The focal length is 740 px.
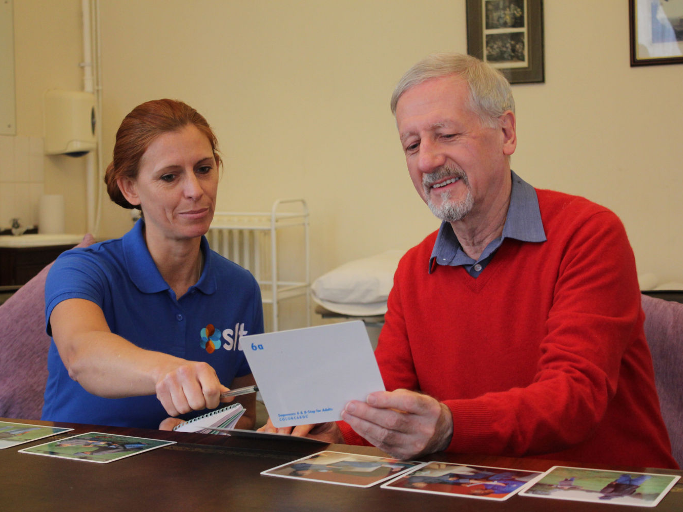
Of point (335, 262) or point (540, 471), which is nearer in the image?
point (540, 471)

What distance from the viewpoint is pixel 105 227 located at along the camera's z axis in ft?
15.4

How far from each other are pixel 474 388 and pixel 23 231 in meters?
3.46

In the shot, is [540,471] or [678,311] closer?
[540,471]

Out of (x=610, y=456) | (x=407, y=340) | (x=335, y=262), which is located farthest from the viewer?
(x=335, y=262)

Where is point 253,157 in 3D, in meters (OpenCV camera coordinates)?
(-0.50, -0.56, 4.22)

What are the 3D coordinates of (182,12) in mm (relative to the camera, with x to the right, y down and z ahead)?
(-935, -1435, 4356)

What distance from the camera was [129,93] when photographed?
4570 mm

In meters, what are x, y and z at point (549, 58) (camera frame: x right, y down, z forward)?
(0.98, -0.93, 3.50)

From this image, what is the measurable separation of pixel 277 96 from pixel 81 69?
140 cm

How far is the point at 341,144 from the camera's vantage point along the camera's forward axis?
3991mm

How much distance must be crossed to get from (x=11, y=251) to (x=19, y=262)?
0.23ft

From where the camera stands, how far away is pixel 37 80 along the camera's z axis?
438 centimetres

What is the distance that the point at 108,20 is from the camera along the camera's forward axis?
4.58 m

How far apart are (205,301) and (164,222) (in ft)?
0.65

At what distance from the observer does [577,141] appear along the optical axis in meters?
3.49

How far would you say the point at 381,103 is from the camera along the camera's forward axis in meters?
3.89

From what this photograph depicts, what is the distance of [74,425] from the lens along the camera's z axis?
1.30 metres

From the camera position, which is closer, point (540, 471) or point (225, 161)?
point (540, 471)

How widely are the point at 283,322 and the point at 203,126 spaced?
2.64 meters

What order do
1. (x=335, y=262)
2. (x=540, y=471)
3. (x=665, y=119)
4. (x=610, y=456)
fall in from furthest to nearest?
(x=335, y=262) > (x=665, y=119) > (x=610, y=456) > (x=540, y=471)

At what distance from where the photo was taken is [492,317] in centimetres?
139

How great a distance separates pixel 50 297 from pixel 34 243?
2.50 metres
